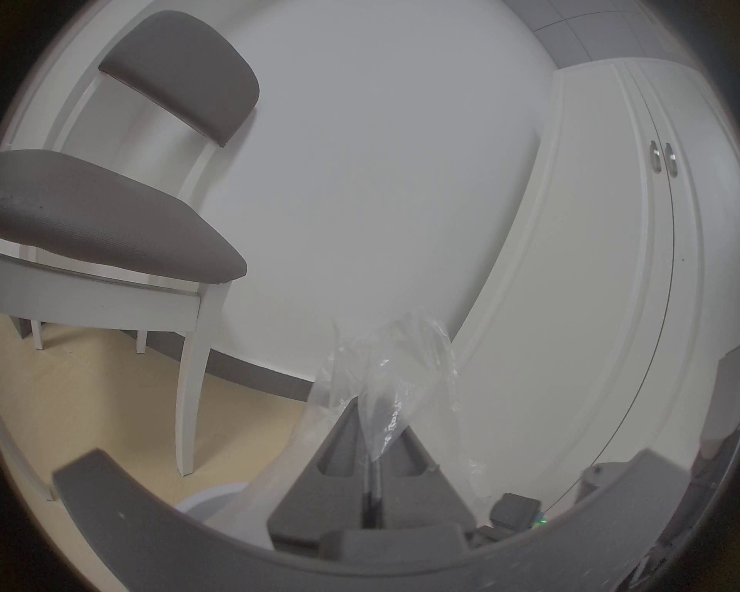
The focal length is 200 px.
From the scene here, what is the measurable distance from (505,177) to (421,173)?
438mm

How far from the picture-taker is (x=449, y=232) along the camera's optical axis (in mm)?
639

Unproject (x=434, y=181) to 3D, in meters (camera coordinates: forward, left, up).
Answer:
(0.561, -0.205, 0.368)

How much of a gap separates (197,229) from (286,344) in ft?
1.54

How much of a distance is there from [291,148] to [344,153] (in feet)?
0.45

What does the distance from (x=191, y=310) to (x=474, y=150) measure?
88.6 centimetres

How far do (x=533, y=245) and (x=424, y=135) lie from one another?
455 millimetres

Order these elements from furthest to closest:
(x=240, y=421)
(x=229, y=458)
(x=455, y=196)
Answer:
(x=455, y=196), (x=240, y=421), (x=229, y=458)

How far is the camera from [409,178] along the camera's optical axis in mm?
533

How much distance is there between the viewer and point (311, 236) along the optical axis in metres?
0.50

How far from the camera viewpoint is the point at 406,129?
18.86 inches

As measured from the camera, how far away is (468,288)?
747 mm

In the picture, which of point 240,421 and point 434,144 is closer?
point 240,421

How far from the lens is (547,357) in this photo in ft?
0.92

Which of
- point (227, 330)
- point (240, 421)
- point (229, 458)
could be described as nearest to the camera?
point (229, 458)

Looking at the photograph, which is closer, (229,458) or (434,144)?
(229,458)

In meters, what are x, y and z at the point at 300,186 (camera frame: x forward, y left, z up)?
(0.449, 0.176, 0.281)

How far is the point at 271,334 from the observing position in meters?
0.55

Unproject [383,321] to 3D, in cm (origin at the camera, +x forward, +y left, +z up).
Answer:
(64.8, -4.5, -7.6)

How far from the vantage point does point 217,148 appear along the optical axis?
0.34 metres

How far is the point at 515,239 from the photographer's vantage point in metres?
0.42

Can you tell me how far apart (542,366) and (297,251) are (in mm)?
603

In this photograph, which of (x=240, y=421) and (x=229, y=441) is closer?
(x=229, y=441)
